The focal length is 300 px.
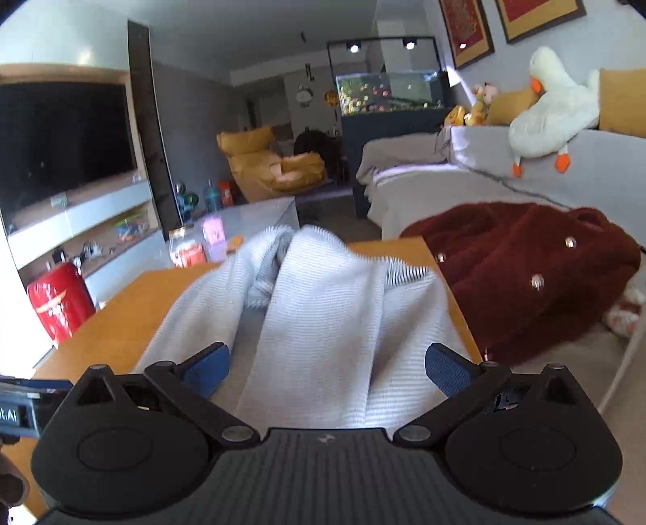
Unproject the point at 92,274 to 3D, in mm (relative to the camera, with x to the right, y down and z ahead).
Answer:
(-1756, 2, 1763)

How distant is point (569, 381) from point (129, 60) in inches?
141.11

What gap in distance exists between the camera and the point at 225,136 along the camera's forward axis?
97.25 inches

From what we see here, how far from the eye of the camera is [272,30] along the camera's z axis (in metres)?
3.259

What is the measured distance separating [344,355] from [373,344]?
24mm

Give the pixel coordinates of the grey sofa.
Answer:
[598,178]

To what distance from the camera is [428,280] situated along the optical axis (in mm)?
314

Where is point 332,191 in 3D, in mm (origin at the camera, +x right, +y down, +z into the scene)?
(78, -1070, 3821)

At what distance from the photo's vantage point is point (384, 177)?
1.642m

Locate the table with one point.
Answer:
(121, 323)

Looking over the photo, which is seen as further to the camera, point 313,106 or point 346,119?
point 313,106

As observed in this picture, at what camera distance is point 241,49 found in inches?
148.64

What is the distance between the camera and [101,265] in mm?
1885

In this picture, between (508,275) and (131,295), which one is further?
(131,295)

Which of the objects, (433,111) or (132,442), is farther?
(433,111)

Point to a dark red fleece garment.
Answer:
(525, 275)

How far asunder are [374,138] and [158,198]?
7.257 feet

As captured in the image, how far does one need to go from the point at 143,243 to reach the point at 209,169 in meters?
2.085

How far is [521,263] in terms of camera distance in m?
0.315

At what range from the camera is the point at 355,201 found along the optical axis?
2.474m

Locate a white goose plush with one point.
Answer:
(553, 117)
